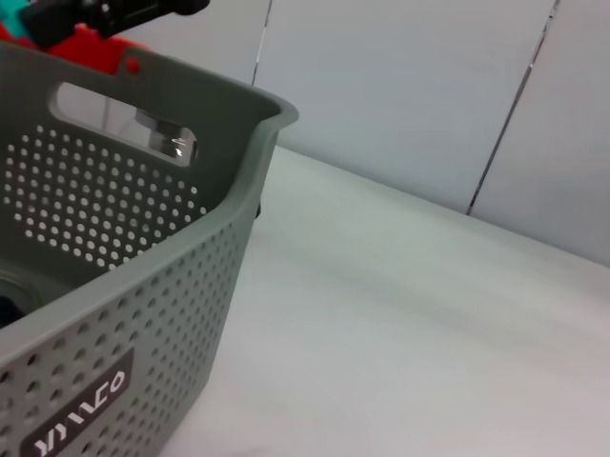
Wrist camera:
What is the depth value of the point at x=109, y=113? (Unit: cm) About 58.9 cm
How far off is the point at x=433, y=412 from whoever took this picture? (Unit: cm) About 41.8 cm
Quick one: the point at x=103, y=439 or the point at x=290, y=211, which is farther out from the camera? The point at x=290, y=211
